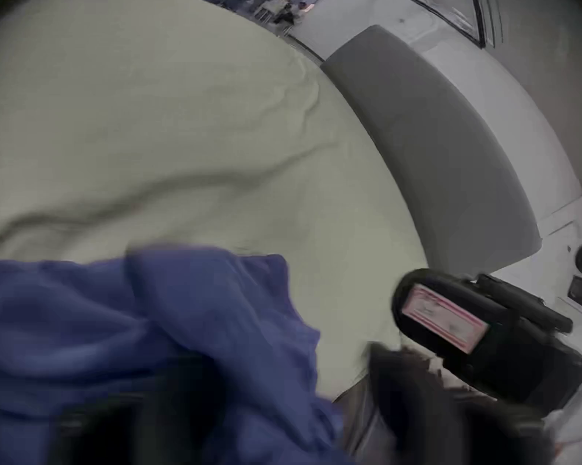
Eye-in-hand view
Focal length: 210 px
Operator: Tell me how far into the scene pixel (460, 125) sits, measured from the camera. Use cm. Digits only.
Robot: 58.6
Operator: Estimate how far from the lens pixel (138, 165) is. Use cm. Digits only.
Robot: 14.0
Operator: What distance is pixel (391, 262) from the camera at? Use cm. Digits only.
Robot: 41.3
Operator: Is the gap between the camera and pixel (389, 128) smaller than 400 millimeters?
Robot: no
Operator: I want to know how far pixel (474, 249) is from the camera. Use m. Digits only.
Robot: 0.573
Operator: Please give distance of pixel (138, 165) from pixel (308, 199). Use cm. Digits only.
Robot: 20.7
